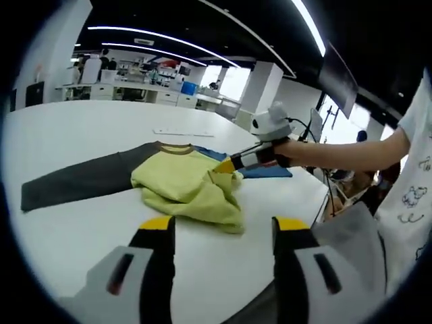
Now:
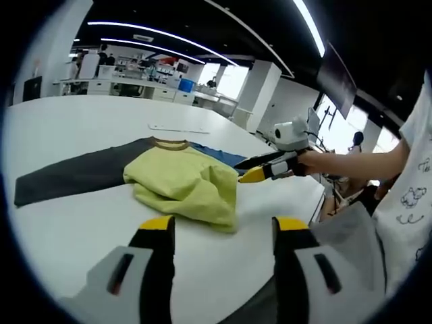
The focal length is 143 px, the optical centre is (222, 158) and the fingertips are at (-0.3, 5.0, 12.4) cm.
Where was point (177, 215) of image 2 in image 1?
[183, 217]
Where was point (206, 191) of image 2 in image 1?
[211, 193]
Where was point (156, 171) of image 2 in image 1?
[163, 175]
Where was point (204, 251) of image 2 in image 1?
[210, 252]
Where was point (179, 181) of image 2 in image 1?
[185, 185]
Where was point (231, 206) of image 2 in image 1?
[237, 207]
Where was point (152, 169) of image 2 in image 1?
[159, 174]
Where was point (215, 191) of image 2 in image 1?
[221, 193]
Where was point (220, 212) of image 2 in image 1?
[225, 213]
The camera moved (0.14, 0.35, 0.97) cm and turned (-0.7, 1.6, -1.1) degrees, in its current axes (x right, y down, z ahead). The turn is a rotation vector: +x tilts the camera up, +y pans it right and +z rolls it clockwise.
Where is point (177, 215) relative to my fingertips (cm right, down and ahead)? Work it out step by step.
Match in image 1: (183, 217)
Lens distortion: small
Without the rotation = (183, 217) rotated by (0.7, -1.6, 1.1) degrees = (178, 215)
Shift in x = 178 - 177 = 1 px, too small to triangulate
Estimated depth ≈ 22.7 cm
Right of the camera ≈ -7.9 cm
Down from the camera ≈ 10.1 cm
From the fingertips = (right, down, depth) - fingertips = (-7.9, 10.1, 22.7) - (-0.3, 5.0, 12.4) = (-7.6, 5.1, 10.3) cm
Between the fingers? no
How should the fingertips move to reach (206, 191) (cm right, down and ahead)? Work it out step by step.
Match in image 1: (211, 193)
Lens distortion: small
Without the rotation = (211, 193) rotated by (0.7, -1.6, 1.1) degrees = (206, 191)
Shift in x = 206 - 206 = 0 px, too small to triangulate
Estimated depth ≈ 22.8 cm
Right of the camera = (x - centre x) × depth / focal length = (206 - 222) × 22.8 / 143 = -2.6 cm
Down from the camera = (y - centre y) × depth / focal length = (191 - 158) × 22.8 / 143 = 5.3 cm
From the fingertips = (right, down, depth) - fingertips = (-2.6, 5.3, 22.8) - (-0.3, 5.0, 12.4) = (-2.3, 0.3, 10.4) cm
Between the fingers? no
